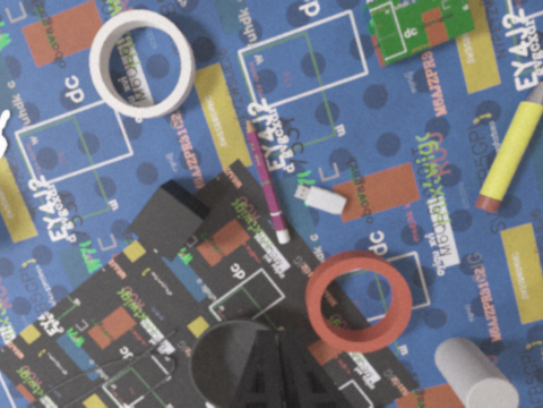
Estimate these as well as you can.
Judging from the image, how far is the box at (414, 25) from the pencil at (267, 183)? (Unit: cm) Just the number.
18.5
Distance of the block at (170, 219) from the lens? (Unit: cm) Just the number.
36.5
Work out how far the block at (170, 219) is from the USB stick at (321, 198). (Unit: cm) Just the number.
14.6
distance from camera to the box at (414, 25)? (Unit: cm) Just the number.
36.7
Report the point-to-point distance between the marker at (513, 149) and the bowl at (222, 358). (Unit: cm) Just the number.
34.6
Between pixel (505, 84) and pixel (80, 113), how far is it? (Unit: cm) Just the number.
39.9
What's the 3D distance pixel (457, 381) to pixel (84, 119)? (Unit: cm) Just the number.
43.1
